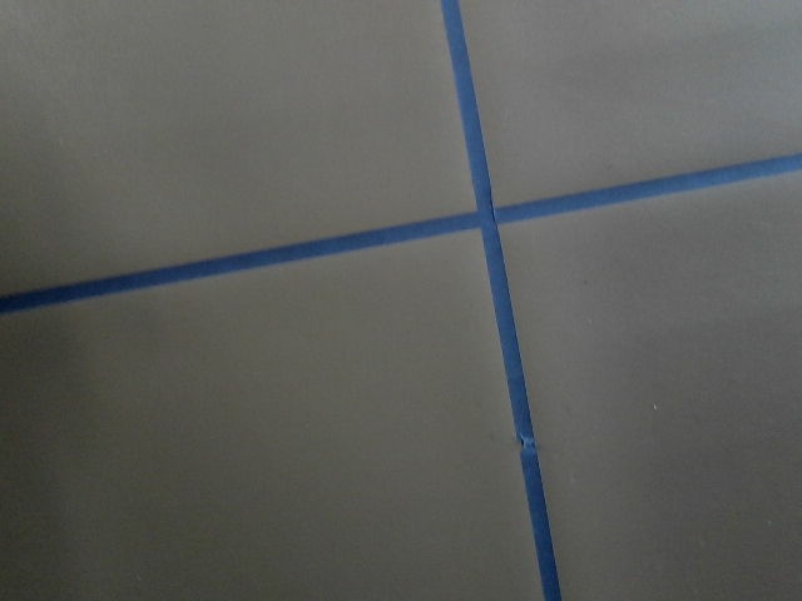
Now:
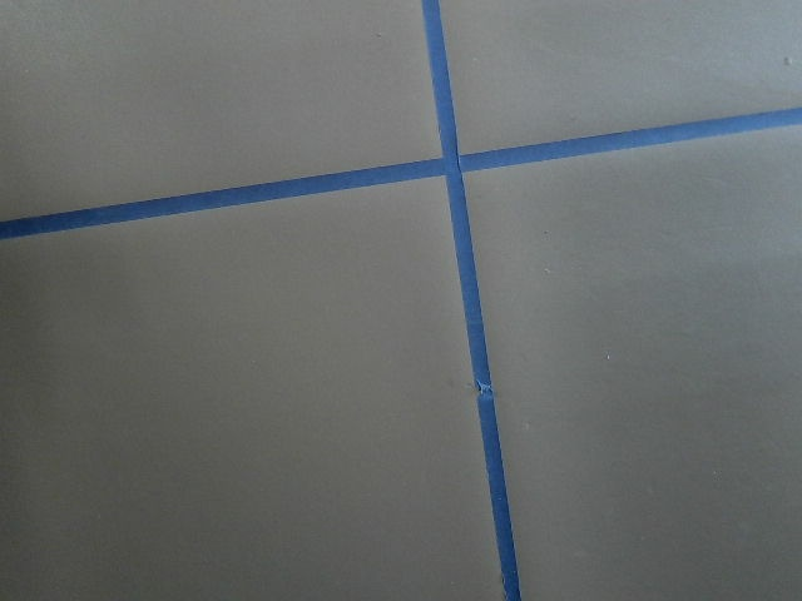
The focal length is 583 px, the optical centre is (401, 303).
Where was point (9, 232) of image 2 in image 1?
[49, 300]
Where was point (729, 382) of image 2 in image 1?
[782, 430]
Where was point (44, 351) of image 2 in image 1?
[85, 416]
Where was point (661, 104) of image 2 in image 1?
[701, 148]
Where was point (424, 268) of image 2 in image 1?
[461, 323]
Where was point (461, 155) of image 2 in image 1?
[496, 208]
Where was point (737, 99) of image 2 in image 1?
[781, 139]
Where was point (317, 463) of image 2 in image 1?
[359, 523]
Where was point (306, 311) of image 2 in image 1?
[343, 369]
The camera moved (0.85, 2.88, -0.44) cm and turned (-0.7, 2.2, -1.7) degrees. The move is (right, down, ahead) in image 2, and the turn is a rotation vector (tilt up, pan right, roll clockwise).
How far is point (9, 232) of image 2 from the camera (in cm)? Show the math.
Match in image 1: (49, 300)
Lens distortion: small
Corrected for the turn = (49, 300) rotated by (0.7, -2.2, 1.7) degrees = (18, 282)
Disparity in y = 282 - 232 = 50 px
Pixels from centre = 282 - 303 = -21 px
Depth = (focal length * move down - pixels from centre * move ahead) / disparity = (583 * 2.88 - (-21) * (-0.44)) / 50 = (1679.04 - 9.24) / 50 = 1669.8 / 50 = 33.4 cm
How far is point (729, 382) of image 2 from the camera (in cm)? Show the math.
Match in image 1: (782, 430)
Lens distortion: small
Corrected for the turn = (782, 430) rotated by (0.7, -2.2, 1.7) degrees = (746, 430)
Disparity in y = 430 - 382 = 48 px
Pixels from centre = 430 - 303 = 127 px
Depth = (focal length * move down - pixels from centre * move ahead) / disparity = (583 * 2.88 - 127 * (-0.44)) / 48 = (1679.04 - (-55.88)) / 48 = 1734.92 / 48 = 36.1 cm
